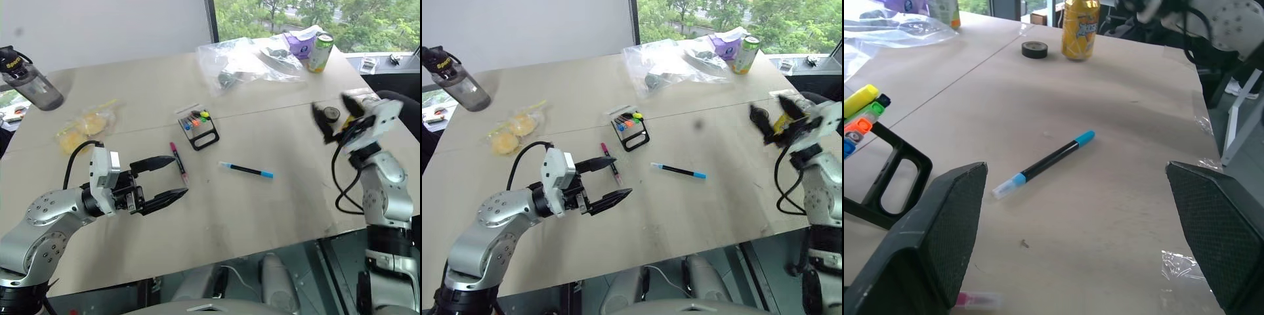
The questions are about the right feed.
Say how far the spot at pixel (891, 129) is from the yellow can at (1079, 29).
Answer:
About 351 mm.
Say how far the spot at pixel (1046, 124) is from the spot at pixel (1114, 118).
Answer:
About 96 mm.
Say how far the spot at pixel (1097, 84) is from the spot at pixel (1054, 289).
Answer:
About 335 mm.
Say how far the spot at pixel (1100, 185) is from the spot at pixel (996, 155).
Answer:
About 111 mm.
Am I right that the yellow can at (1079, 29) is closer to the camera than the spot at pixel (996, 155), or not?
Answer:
No.
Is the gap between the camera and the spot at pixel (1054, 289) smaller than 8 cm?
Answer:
No.
